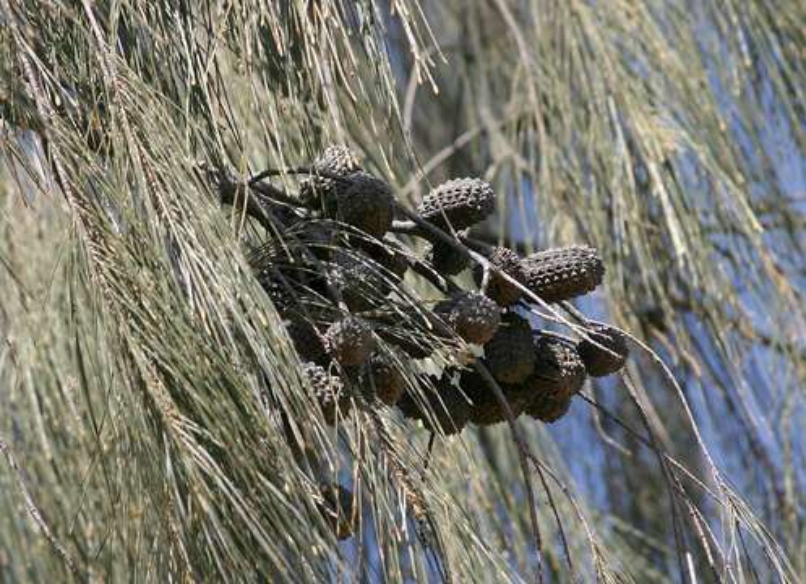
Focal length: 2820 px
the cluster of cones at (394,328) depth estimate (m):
0.813
